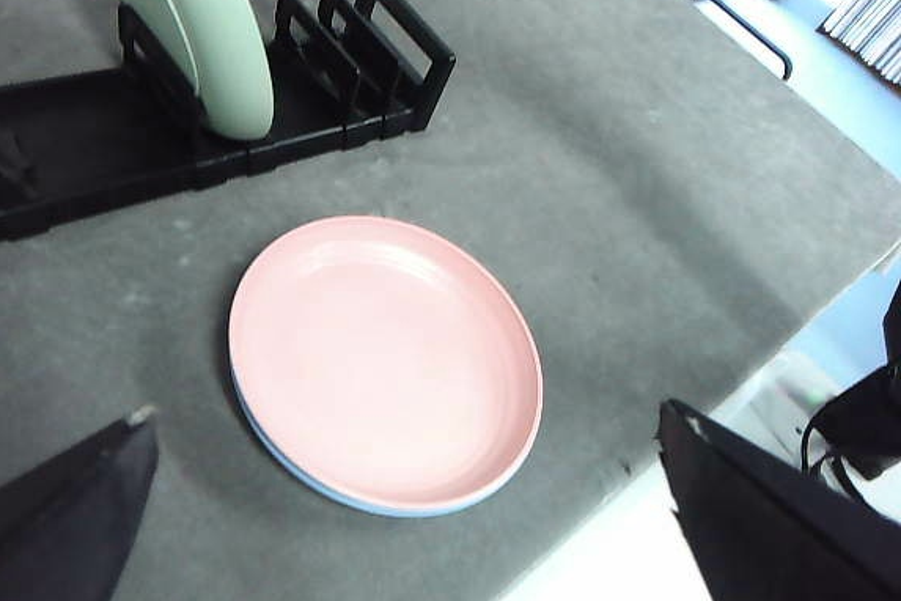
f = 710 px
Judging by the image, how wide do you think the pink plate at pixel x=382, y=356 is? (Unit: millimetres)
around 202 millimetres
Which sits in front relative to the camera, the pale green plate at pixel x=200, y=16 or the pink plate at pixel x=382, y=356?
the pale green plate
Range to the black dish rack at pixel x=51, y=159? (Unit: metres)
around 0.48 metres
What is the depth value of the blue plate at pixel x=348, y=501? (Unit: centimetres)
around 38 centimetres
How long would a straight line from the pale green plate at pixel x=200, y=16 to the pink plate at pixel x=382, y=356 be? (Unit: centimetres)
around 23 centimetres
